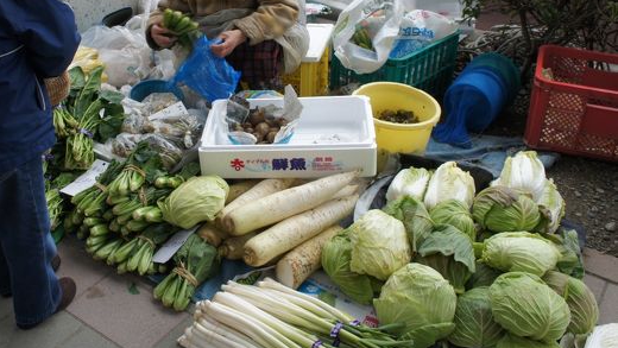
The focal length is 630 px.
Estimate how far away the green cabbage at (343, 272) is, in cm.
279.3
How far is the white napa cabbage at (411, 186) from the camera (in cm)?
317.8
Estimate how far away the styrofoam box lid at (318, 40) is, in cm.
432.4
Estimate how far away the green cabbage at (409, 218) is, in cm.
285.0
